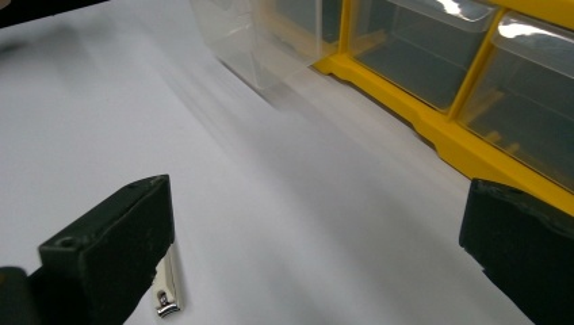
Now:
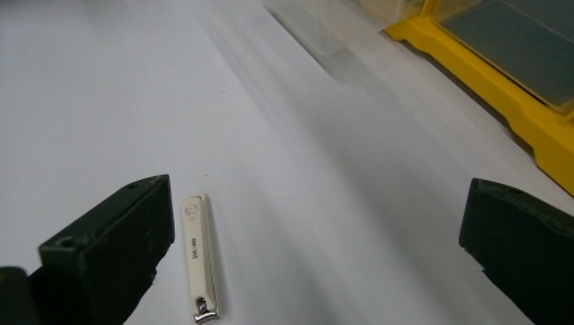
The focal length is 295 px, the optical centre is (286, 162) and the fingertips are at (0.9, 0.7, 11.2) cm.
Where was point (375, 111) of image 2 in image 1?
[310, 130]
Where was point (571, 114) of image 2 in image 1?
[450, 113]
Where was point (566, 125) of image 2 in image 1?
[450, 122]
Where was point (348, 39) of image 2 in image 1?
[283, 75]
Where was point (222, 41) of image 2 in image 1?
[179, 87]
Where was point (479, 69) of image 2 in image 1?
[387, 89]
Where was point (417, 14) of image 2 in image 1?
[336, 52]
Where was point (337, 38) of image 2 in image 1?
[273, 74]
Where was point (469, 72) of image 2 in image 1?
[380, 92]
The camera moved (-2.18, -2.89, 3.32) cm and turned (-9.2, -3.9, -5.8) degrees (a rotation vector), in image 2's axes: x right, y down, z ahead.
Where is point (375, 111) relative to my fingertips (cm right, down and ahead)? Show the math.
Same point in image 1: (310, 130)
Lens distortion: small
Without the rotation = (310, 130) rotated by (9.2, 3.9, 5.8) degrees = (337, 84)
Parallax in x = 337 - 375 = -38 px
Pixels from centre = 337 - 286 = 51 px
Depth = (focal length * move right - pixels from centre * move ahead) / parallax = (295 * (-2.18) - 51 * 3.32) / (-38) = (-643.1 - 169.32) / (-38) = -812.42 / (-38) = 21.4 cm
Right of the camera = (x - centre x) * depth / focal length = (375 - 286) * 21.4 / 295 = 6.5 cm
Down from the camera = (y - centre y) * depth / focal length = (111 - 162) * 21.4 / 295 = -3.7 cm
From the fingertips = (right, down, depth) - fingertips = (6.5, -3.7, 21.4) - (0.9, 0.7, 11.2) = (5.6, -4.4, 10.2) cm
Between the fingers? no
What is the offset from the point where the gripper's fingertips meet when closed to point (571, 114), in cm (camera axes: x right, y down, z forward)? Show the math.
Same point in image 1: (450, 113)
Lens distortion: small
Without the rotation = (450, 113) rotated by (9.2, 3.9, 5.8) degrees = (491, 79)
Parallax in x = 491 - 571 = -80 px
Pixels from centre = 491 - 286 = 205 px
Depth = (focal length * move right - pixels from centre * move ahead) / parallax = (295 * (-2.18) - 205 * 3.32) / (-80) = (-643.1 - 680.6) / (-80) = -1323.7 / (-80) = 16.5 cm
Right of the camera ≈ 16.1 cm
Down from the camera ≈ -2.7 cm
From the fingertips = (right, down, depth) - fingertips = (16.1, -2.7, 16.5) - (0.9, 0.7, 11.2) = (15.2, -3.4, 5.3) cm
Between the fingers? no
